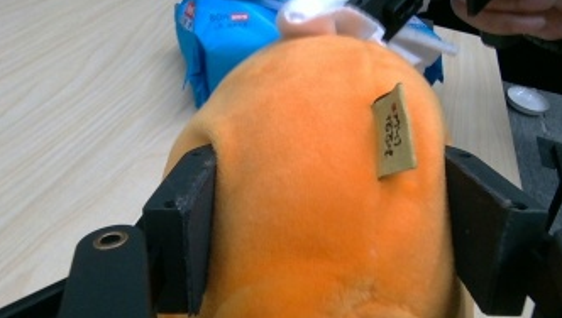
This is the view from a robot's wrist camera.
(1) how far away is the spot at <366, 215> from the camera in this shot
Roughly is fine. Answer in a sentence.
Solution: The z-distance from the camera to the spot at <366, 215> is 8 centimeters.
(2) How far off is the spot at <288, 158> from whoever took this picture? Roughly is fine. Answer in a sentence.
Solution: The distance from the camera to the spot at <288, 158> is 8 centimeters.
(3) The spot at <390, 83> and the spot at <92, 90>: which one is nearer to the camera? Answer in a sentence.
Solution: Of the spot at <390, 83> and the spot at <92, 90>, the lower depth value goes to the spot at <390, 83>.
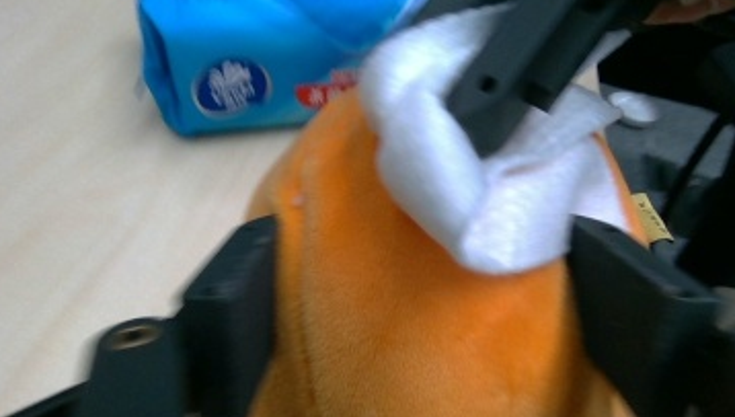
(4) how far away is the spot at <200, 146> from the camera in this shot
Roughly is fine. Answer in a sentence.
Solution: The z-distance from the camera to the spot at <200, 146> is 24 centimeters.
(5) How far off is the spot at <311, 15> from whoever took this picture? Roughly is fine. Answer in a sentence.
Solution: The distance from the camera to the spot at <311, 15> is 21 centimeters.
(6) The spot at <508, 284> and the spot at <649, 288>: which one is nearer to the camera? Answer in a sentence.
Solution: Of the spot at <508, 284> and the spot at <649, 288>, the lower depth value goes to the spot at <649, 288>.
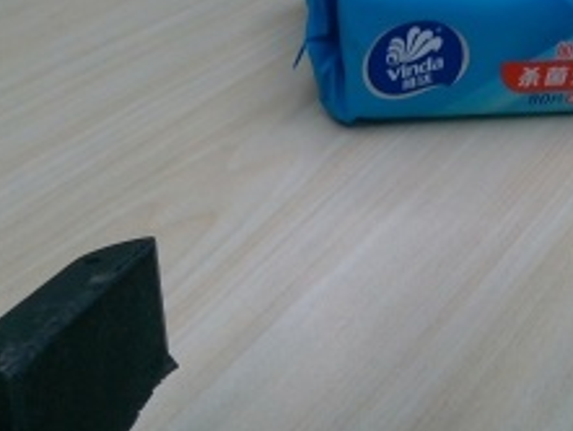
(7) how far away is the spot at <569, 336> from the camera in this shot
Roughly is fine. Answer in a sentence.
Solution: The z-distance from the camera to the spot at <569, 336> is 15 centimeters.
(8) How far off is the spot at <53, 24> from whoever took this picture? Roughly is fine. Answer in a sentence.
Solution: The distance from the camera to the spot at <53, 24> is 32 centimeters.
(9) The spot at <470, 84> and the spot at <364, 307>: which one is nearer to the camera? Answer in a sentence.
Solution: Of the spot at <470, 84> and the spot at <364, 307>, the lower depth value goes to the spot at <364, 307>.
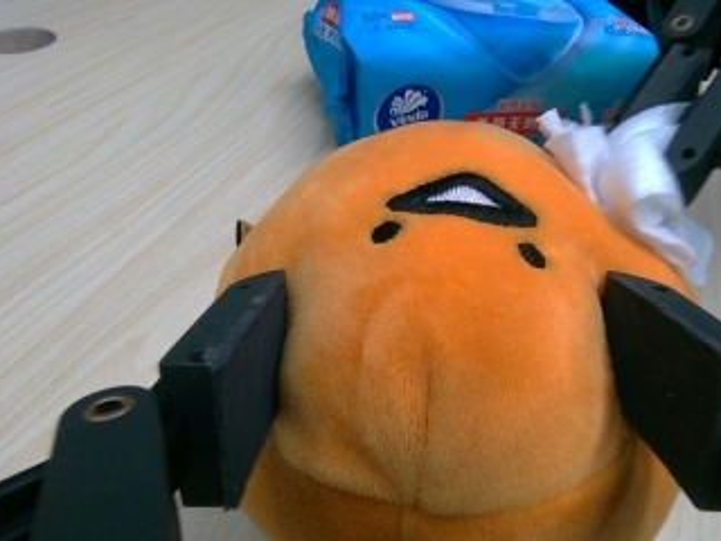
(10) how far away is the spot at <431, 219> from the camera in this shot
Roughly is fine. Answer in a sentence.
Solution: The z-distance from the camera to the spot at <431, 219> is 9 centimeters.
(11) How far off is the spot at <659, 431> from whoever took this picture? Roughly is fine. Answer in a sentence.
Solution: The distance from the camera to the spot at <659, 431> is 7 centimeters.
